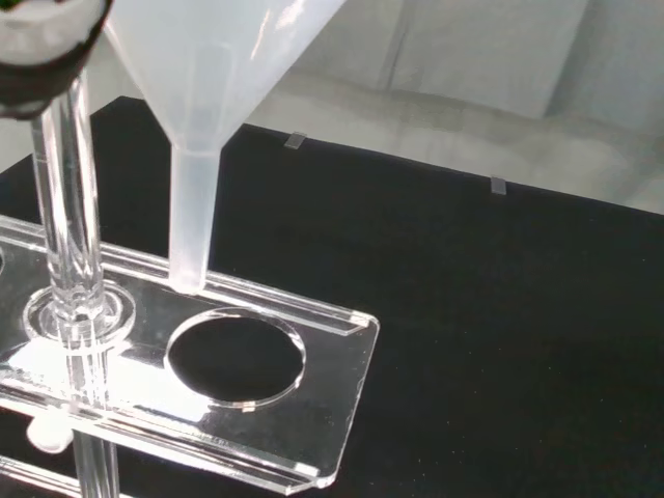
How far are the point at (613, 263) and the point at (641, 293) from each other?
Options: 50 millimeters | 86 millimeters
50 millimeters
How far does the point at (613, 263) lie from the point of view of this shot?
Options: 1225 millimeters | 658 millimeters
658 millimeters
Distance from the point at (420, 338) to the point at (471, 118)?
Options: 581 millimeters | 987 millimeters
581 millimeters
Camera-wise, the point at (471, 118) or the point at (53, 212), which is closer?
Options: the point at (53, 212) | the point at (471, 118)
the point at (53, 212)
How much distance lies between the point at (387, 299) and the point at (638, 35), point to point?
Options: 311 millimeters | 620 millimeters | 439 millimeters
620 millimeters
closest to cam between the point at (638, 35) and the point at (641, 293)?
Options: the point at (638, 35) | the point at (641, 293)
the point at (641, 293)
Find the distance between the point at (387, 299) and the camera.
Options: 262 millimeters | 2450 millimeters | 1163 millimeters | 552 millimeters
552 millimeters
